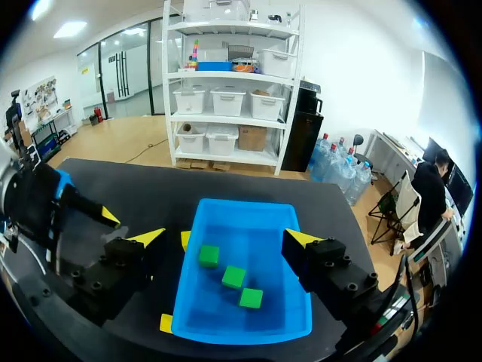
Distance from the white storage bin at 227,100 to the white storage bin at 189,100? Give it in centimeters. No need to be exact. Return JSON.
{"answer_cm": 36}
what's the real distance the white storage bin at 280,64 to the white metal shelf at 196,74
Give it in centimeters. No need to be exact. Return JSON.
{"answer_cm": 69}
